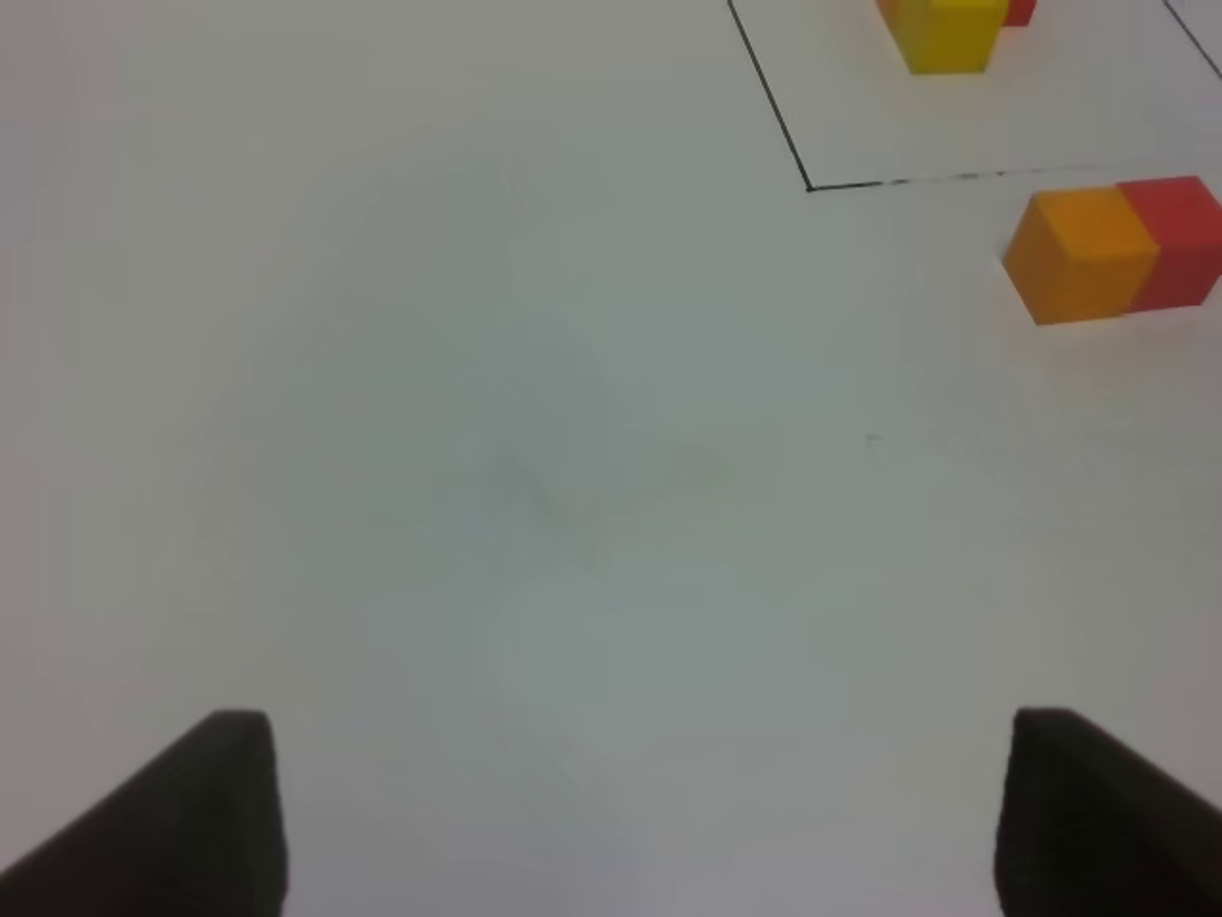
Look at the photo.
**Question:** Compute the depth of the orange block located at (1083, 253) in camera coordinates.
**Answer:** Around 461 mm.

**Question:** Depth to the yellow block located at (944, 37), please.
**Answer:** Close to 571 mm.

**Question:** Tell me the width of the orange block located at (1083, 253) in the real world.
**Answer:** Something like 61 mm.

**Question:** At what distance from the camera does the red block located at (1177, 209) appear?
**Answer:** It's about 476 mm away.

